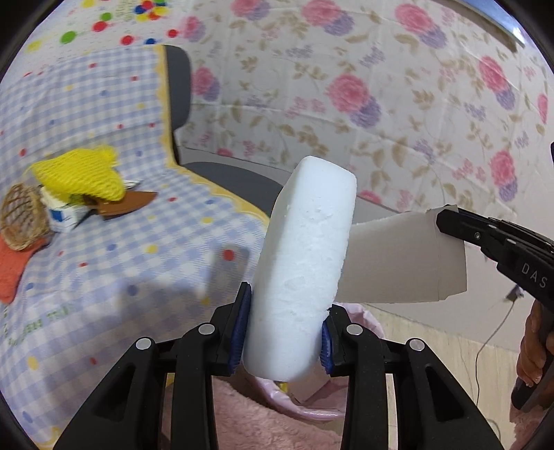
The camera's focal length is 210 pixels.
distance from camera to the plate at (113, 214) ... no plate visible
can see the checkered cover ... true
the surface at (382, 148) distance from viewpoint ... 47.4 cm
